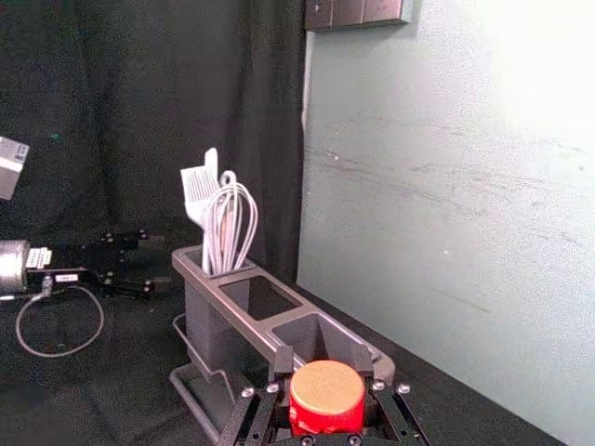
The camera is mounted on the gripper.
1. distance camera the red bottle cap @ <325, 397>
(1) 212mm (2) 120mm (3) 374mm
(2)
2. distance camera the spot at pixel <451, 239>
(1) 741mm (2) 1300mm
(1)
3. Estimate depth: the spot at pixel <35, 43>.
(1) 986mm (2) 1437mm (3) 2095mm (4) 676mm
(4)
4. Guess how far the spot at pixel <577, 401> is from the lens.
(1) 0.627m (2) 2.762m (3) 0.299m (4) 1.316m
(1)
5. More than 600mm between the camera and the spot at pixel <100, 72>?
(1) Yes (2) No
(1)
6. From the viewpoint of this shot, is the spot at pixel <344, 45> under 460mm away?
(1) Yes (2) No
(2)
